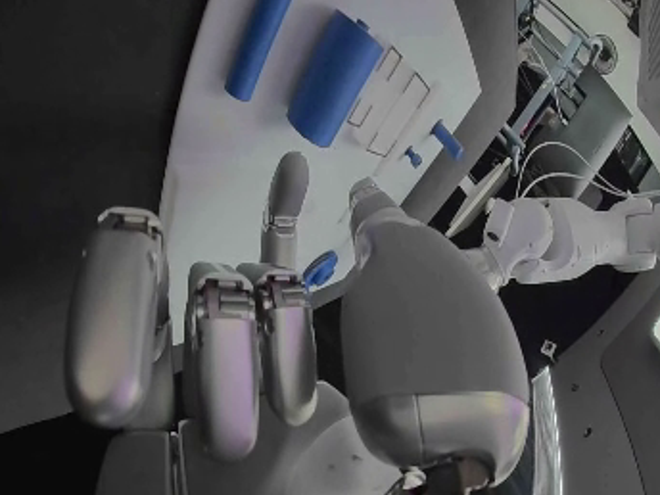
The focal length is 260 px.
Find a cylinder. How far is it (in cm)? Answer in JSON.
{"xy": [332, 77], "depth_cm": 12.6}
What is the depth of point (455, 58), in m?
0.228
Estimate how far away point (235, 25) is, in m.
0.102
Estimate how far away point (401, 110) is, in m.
0.199
